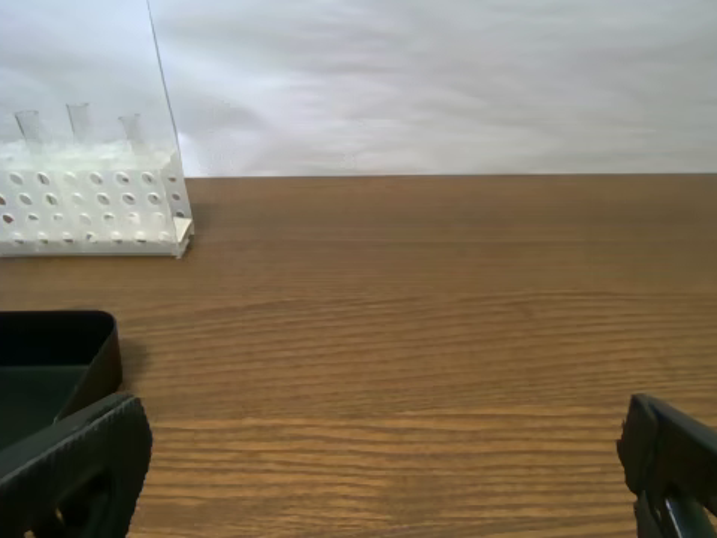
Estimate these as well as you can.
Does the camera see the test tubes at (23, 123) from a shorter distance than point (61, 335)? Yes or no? No
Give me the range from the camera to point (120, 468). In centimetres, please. 8.7
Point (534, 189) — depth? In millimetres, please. 593
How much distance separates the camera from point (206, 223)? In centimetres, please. 52.5
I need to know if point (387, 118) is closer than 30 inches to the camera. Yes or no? Yes
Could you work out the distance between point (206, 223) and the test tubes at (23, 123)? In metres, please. 0.264
